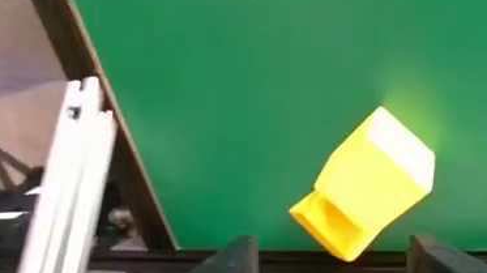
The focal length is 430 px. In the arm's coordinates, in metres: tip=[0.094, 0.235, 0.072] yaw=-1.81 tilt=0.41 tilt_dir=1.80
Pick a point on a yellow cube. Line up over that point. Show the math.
Yellow cube: at (375, 178)
Spot straight below the gripper: (381, 166)
Gap right in the picture ≈ -0.002 m
Gap up in the picture ≈ -0.005 m
Picture right, in the arm's axes = (cos(yaw), sin(yaw)) = (cos(-1.81), sin(-1.81)) = (-0.237, -0.972)
Picture up, in the arm's axes = (-sin(yaw), cos(yaw)) = (0.972, -0.237)
Move = gap right · picture right + gap up · picture up = -0.002 · (-0.237, -0.972) + (-0.005) · (0.972, -0.237) = (-0.004, 0.003) m
Target = tip + move = (0.094, 0.235) + (-0.004, 0.003) = (0.090, 0.238) m
Length of the move = √((-0.004)² + 0.003²) = 0.005 m
Lined up before the move (within 0.02 m)? 0.005 < 0.02, so yes
